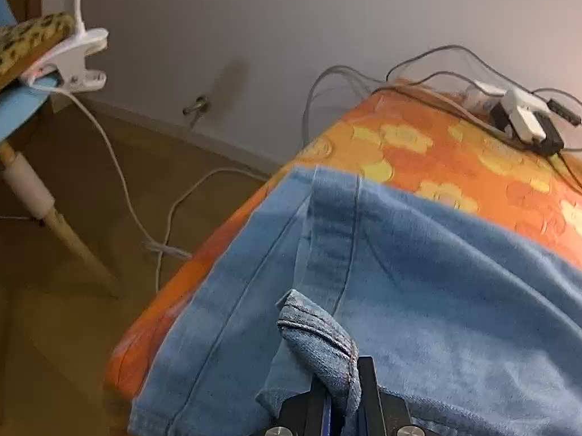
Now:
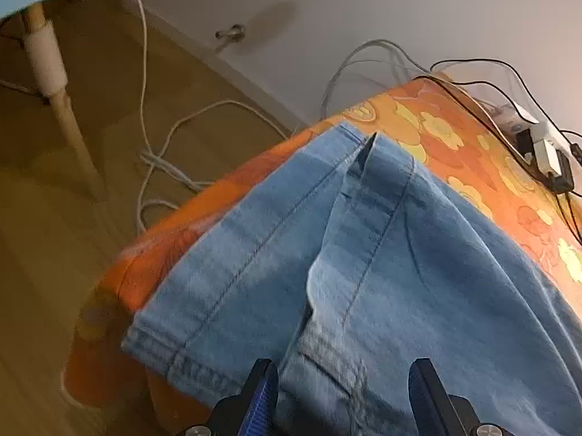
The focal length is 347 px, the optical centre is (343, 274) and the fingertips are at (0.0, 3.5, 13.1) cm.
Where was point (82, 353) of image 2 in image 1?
out of view
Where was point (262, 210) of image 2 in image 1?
[227, 279]
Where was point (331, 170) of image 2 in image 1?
[290, 219]
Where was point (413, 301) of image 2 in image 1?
[395, 312]
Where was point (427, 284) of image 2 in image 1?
[407, 292]
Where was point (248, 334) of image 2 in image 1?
[228, 397]
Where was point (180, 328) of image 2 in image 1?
[169, 406]
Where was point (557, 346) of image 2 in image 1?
[570, 315]
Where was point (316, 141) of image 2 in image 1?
[271, 196]
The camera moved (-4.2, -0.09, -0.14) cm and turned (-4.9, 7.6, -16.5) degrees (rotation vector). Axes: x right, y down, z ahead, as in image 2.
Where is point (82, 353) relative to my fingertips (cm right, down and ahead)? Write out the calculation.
Same point in image 1: out of view, so can't triangulate
Depth: about 18.5 cm
Right of the camera: about -18.1 cm
Down from the camera: about 5.4 cm
From the fingertips = (right, down, depth) - fingertips = (-18.1, 5.4, 18.5) - (0.0, 3.5, 13.1) = (-18.1, 1.9, 5.4) cm
Between the fingers? no
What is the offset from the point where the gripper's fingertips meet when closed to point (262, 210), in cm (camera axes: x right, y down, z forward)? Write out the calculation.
Same point in image 1: (227, 279)
Lens distortion: small
Corrected for the turn = (227, 279) rotated by (4.9, -7.6, 16.5) degrees = (181, 207)
Disparity in x = 181 - 262 = -81 px
Pixels from centre = 181 - 343 = -162 px
Depth = (focal length * move right - pixels from centre * move ahead) / disparity = (347 * (-4.2) - (-162) * (-0.14)) / (-81) = (-1457.4 - 22.68) / (-81) = -1480.08 / (-81) = 18.3 cm
Right of the camera: about -4.4 cm
Down from the camera: about -3.5 cm
From the fingertips = (right, down, depth) - fingertips = (-4.4, -3.5, 18.3) - (0.0, 3.5, 13.1) = (-4.4, -7.0, 5.2) cm
Between the fingers? no
